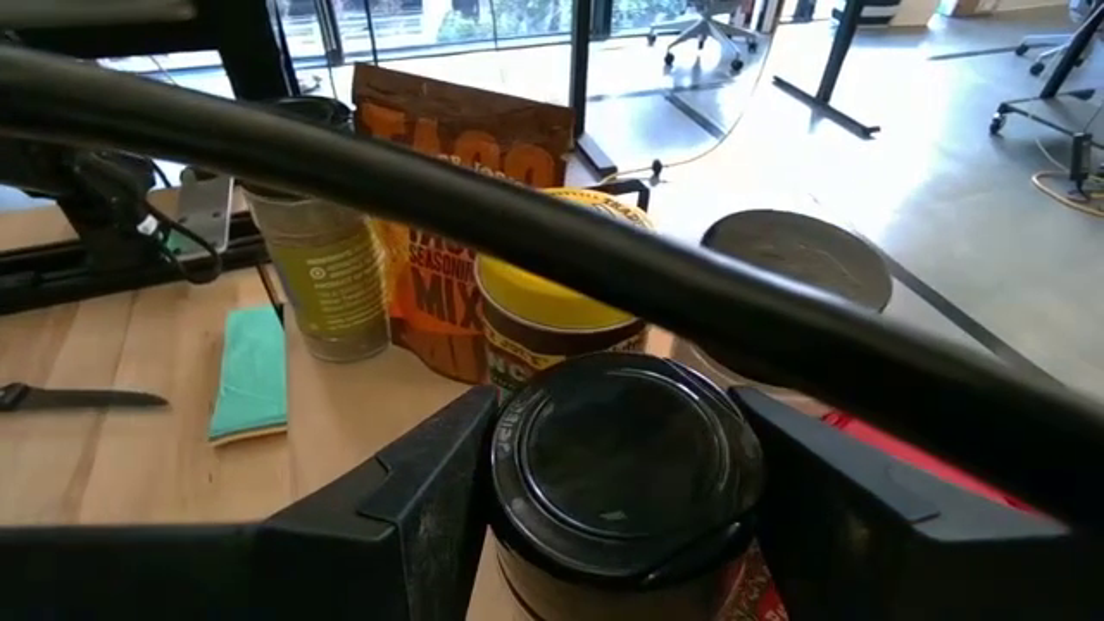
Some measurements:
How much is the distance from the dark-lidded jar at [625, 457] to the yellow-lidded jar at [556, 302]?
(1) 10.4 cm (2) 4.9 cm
(2) 4.9 cm
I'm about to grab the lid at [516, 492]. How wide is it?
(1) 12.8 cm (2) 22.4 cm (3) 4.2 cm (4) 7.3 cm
(3) 4.2 cm
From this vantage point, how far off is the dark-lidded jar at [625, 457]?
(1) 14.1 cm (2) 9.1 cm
(2) 9.1 cm
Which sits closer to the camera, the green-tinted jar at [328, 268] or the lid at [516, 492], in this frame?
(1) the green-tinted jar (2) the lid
(2) the lid
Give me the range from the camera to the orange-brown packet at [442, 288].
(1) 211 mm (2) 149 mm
(1) 211 mm
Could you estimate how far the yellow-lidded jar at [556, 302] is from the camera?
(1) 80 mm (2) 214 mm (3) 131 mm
(3) 131 mm
